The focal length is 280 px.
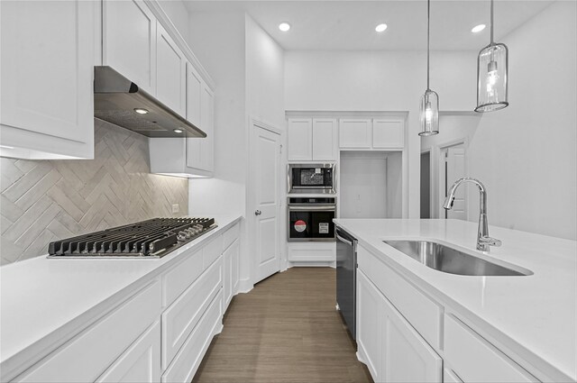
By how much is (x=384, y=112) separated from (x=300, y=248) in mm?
2487

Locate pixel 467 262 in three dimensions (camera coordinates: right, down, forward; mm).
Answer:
(937, 373, 1452)

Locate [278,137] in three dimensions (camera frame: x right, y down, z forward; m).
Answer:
(-0.15, -0.78, 4.00)

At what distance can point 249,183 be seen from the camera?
3.38 m

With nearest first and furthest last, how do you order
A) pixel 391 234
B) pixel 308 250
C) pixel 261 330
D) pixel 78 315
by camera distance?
pixel 78 315
pixel 391 234
pixel 261 330
pixel 308 250

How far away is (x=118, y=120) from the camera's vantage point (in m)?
1.77

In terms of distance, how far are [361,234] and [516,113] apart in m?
3.51

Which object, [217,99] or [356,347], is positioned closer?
[356,347]

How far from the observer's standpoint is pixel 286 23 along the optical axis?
3590 millimetres

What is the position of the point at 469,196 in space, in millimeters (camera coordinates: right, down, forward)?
(3137, 78, 4812)

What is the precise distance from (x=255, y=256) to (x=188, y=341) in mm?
1948

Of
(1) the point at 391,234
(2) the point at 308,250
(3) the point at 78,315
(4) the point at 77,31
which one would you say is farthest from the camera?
(2) the point at 308,250

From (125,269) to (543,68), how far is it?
474 cm

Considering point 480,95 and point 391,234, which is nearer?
point 480,95

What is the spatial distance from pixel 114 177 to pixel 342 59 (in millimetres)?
3721

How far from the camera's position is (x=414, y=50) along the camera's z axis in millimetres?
4293

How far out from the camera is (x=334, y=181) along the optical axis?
13.9ft

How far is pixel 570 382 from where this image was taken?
1.50 feet

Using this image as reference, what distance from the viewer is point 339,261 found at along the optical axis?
2486 mm

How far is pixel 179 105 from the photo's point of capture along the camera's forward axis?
7.25 feet

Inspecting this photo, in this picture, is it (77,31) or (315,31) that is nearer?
(77,31)

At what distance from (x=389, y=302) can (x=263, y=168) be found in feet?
8.57

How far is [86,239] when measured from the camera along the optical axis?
1.38m
